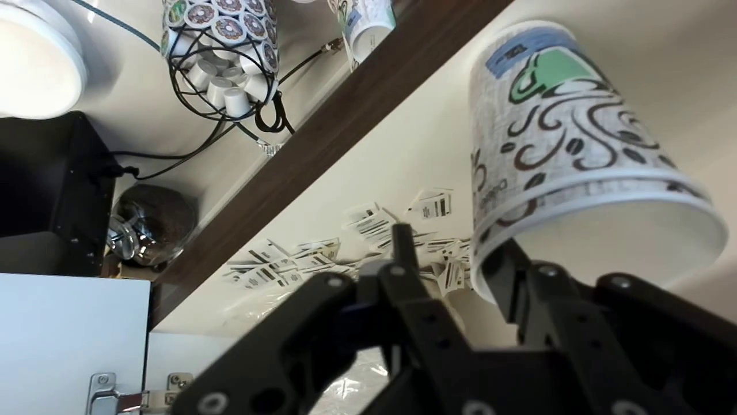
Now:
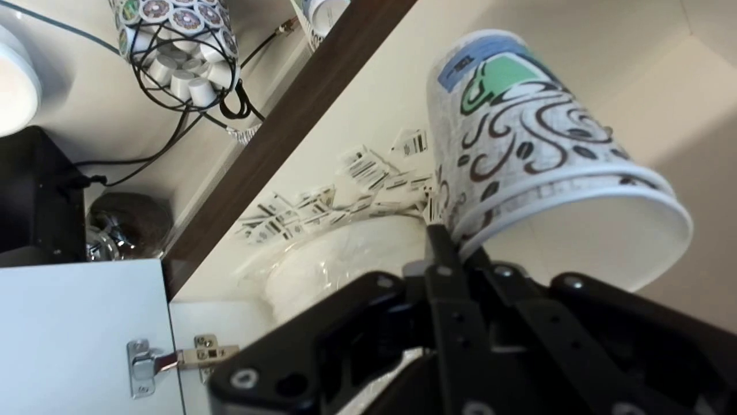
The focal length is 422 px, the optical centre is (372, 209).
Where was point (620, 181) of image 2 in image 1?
moved
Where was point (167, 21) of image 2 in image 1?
[209, 28]
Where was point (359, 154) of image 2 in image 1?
[369, 212]
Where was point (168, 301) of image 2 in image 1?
[148, 330]
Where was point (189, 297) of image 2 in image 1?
[173, 328]
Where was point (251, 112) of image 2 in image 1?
[285, 127]
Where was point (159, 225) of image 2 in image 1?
[183, 224]
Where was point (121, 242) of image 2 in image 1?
[143, 236]
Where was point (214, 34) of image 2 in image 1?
[255, 47]
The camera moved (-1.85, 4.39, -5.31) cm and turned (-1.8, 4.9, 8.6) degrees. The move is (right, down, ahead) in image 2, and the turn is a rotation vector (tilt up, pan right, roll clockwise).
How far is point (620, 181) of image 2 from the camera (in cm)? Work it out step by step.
In image 1: it moved, so can't triangulate
Depth by eye ≈ 12.8 cm
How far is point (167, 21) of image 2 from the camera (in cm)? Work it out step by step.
In image 1: (209, 28)
Lens distortion: small
Corrected for the turn = (209, 28) rotated by (1.8, -4.9, -8.6) degrees = (135, 35)
Disparity in x = 135 − 167 = -32 px
Pixels from centre = 135 − 372 = -237 px
Depth = (focal length × move right − pixels from centre × move ahead) ÷ disparity = (422 × (-1.85) − (-237) × (-5.31)) ÷ (-32) = (-780.7 − 1258.47) ÷ (-32) = -2039.17 ÷ (-32) = 63.7 cm
